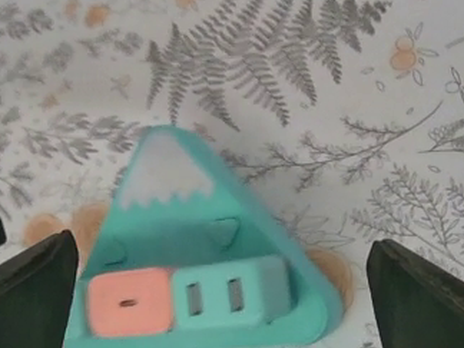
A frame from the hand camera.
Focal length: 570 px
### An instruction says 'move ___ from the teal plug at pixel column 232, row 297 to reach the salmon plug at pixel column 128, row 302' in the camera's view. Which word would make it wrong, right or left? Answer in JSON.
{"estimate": "right"}

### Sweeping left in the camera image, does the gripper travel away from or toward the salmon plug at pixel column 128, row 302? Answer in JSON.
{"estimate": "toward"}

